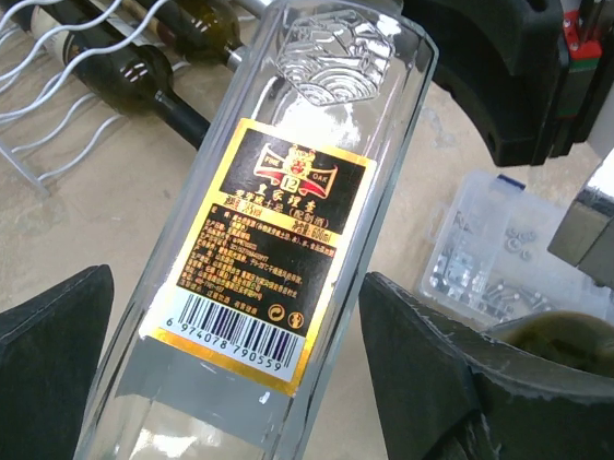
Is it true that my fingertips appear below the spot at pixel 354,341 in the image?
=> no
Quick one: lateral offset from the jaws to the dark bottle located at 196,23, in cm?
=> 5.5 centimeters to the left
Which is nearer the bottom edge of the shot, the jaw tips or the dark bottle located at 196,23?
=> the jaw tips
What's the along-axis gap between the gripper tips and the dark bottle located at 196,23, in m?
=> 0.362 meters
